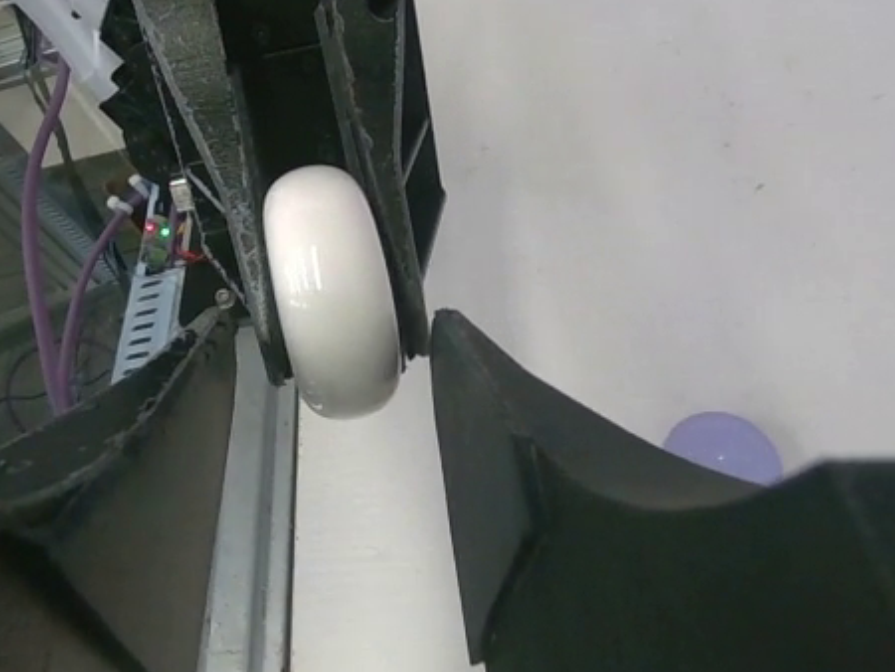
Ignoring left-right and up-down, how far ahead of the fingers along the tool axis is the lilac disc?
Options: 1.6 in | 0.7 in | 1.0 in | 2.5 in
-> 2.5 in
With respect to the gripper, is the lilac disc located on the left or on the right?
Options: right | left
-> right
